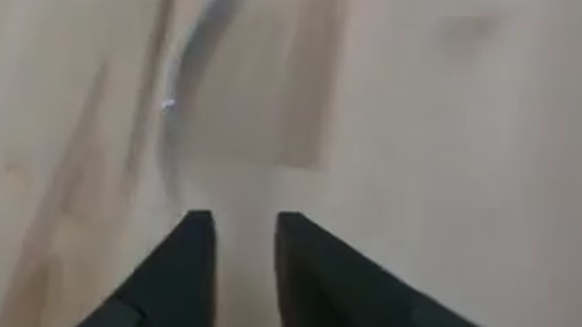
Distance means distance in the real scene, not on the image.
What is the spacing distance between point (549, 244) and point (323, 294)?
92mm

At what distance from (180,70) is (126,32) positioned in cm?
1.8

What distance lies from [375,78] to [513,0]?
0.135ft

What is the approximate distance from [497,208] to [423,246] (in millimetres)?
19

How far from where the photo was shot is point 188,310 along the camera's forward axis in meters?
0.07

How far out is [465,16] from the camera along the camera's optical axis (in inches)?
6.67

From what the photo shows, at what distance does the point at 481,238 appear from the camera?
0.15m

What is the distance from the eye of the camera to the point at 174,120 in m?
0.16

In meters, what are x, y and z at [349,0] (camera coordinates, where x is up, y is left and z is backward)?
(0.042, -0.015, -0.169)

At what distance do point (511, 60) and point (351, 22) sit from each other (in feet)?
0.13

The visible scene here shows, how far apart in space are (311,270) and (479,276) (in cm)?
7.9

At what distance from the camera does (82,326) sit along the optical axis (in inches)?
2.55

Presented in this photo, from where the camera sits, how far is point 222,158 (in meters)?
0.15

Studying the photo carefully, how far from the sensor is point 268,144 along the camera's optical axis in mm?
157

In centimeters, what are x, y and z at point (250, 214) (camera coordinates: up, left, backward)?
(-1.2, 1.0, -15.2)

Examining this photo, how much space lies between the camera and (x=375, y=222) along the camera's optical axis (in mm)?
154

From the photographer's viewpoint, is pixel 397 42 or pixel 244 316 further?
pixel 397 42

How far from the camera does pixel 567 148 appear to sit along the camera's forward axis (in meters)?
0.16

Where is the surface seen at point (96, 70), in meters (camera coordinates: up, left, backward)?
(0.024, 0.050, -0.159)

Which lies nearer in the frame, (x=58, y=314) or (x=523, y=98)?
(x=58, y=314)
